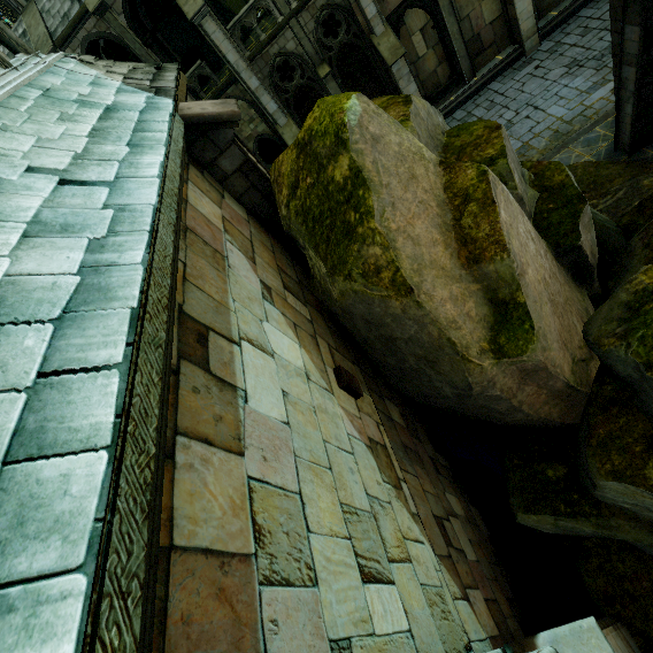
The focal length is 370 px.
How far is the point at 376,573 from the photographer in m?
3.30

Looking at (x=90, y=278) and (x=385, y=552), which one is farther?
(x=385, y=552)

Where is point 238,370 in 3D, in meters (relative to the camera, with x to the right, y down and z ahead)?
(-0.80, 0.40, 3.30)

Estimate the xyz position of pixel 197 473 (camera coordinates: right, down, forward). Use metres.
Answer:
(-0.80, 0.91, 2.26)

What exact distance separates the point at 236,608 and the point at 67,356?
1587mm

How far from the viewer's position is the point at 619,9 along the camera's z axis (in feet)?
37.4

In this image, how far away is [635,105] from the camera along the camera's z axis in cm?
1171

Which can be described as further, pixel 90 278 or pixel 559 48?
pixel 559 48

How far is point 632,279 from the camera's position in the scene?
14.6ft

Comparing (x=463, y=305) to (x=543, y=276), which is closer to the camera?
(x=463, y=305)

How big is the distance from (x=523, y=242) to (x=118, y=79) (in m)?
6.44

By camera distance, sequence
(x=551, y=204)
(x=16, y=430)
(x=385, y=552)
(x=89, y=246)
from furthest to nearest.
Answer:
1. (x=551, y=204)
2. (x=385, y=552)
3. (x=89, y=246)
4. (x=16, y=430)

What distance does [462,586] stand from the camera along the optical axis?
4753 millimetres

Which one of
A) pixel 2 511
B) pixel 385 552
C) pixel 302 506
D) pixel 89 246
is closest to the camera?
pixel 2 511

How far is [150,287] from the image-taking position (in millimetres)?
2361

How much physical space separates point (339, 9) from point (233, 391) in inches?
803

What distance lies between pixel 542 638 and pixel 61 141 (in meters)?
6.86

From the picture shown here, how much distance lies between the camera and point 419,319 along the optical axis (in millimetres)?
4563

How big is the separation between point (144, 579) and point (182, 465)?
0.87 meters

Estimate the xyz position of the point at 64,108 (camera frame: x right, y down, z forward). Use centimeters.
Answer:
(-305, -254, 414)

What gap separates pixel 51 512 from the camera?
127 cm

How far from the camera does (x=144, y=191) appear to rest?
3.08m

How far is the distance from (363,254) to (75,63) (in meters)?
5.47
